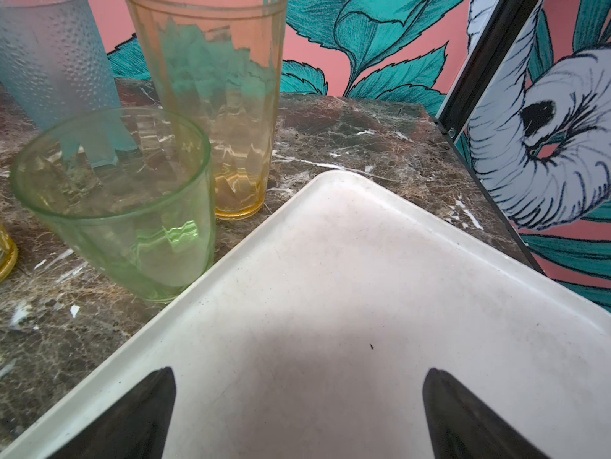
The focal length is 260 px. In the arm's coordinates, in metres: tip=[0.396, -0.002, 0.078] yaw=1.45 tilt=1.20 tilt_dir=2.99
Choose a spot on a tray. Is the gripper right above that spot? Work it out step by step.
Tray: at (357, 295)
Where the gripper would land: (283, 418)
Gap right in the image ~ 0.054 m
Gap up in the image ~ 0.072 m
Image right, in the arm's axes = (cos(yaw), sin(yaw)) = (cos(1.45), sin(1.45)) = (0.121, 0.993)
Image up, in the arm's axes = (-sin(yaw), cos(yaw)) = (-0.993, 0.121)
Move = gap right * image right + gap up * image up = 0.054 * (0.121, 0.993) + 0.072 * (-0.993, 0.121) = (-0.065, 0.062) m
Target = tip + move = (0.396, -0.002) + (-0.065, 0.062) = (0.331, 0.060) m
Distance to move = sqrt((-0.065)**2 + 0.062**2) = 0.090 m
Lined up (within 0.02 m)? 0.090 >= 0.02, so no
